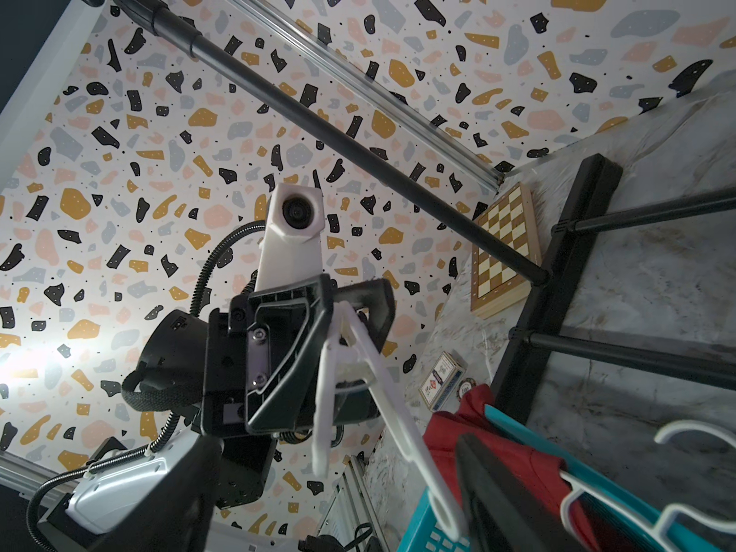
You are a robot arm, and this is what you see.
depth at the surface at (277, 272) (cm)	18.8
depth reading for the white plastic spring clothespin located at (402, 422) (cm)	9.7
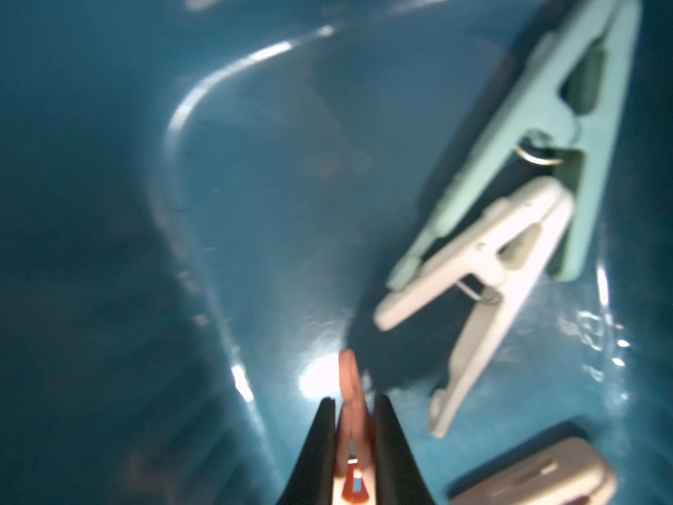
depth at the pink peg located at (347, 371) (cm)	9.3
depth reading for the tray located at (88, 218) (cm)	8.2
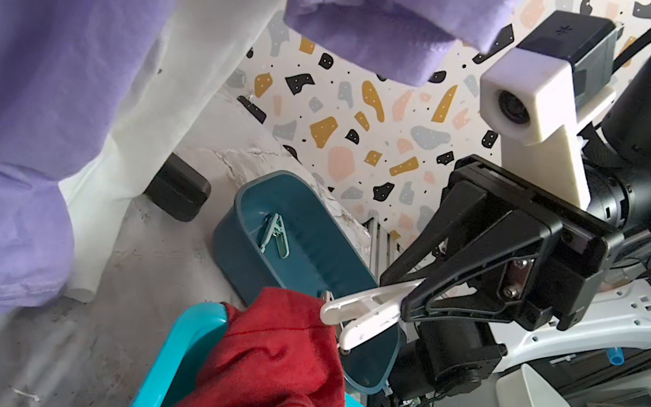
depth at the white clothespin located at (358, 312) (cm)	21.0
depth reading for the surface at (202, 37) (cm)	26.1
